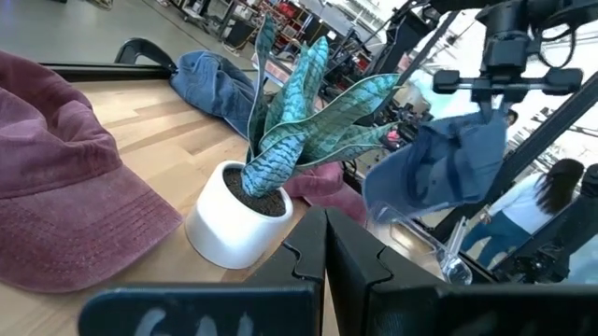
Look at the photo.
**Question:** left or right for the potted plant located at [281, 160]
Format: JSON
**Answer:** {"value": "left"}

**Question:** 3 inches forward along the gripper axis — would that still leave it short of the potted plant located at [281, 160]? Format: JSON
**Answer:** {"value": true}

